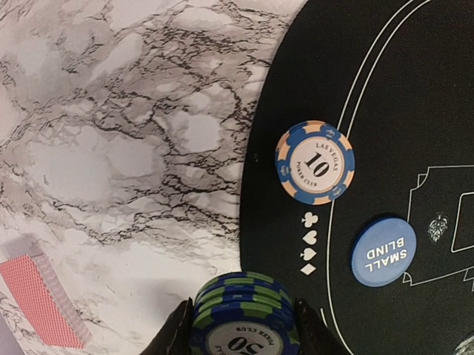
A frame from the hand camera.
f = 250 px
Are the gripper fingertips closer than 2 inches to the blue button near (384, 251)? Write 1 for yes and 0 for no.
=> 0
